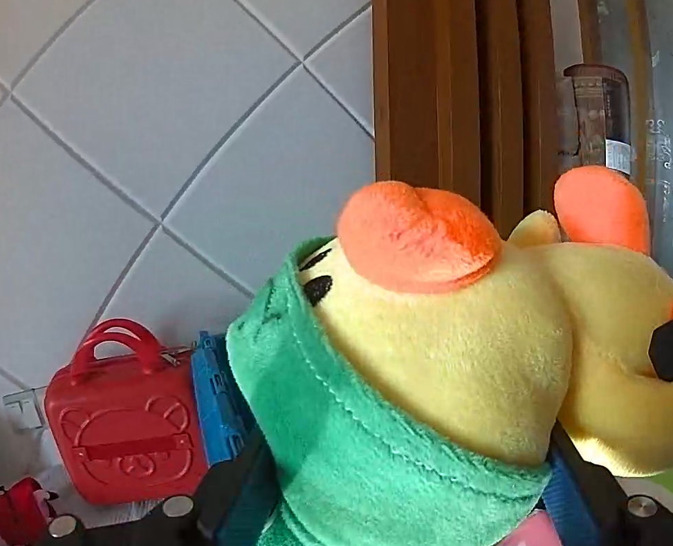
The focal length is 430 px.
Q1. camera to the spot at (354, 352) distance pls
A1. approx. 95 millimetres

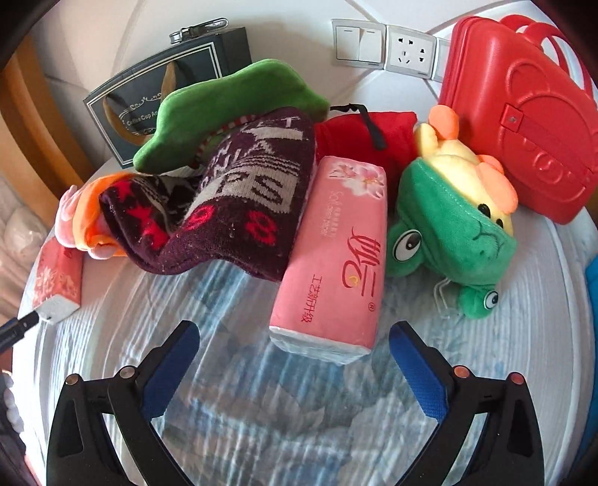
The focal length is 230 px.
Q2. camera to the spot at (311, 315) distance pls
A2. approx. 92 millimetres

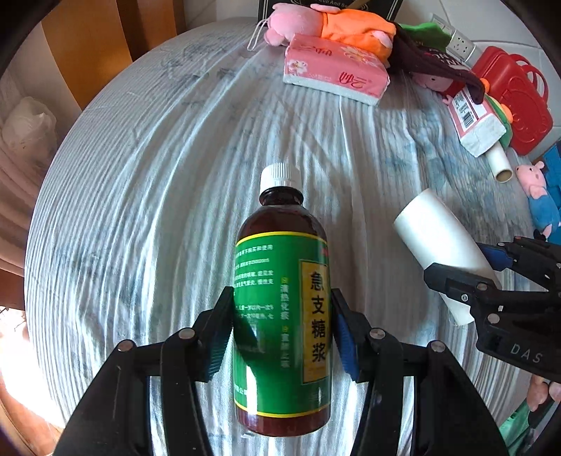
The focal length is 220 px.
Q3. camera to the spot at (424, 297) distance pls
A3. approx. 145 millimetres

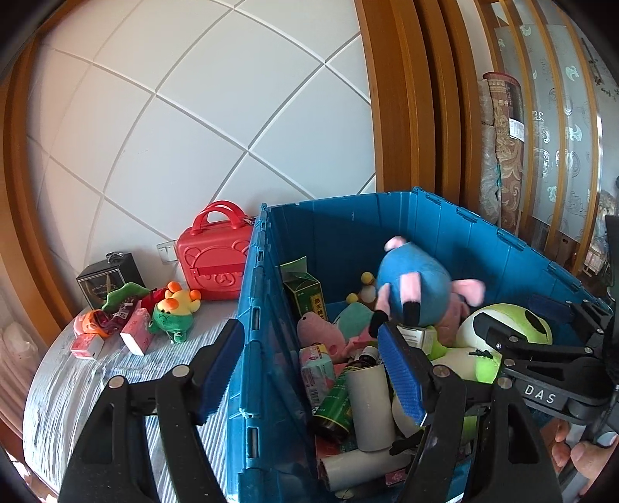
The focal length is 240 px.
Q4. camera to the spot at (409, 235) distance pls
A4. approx. 599 millimetres

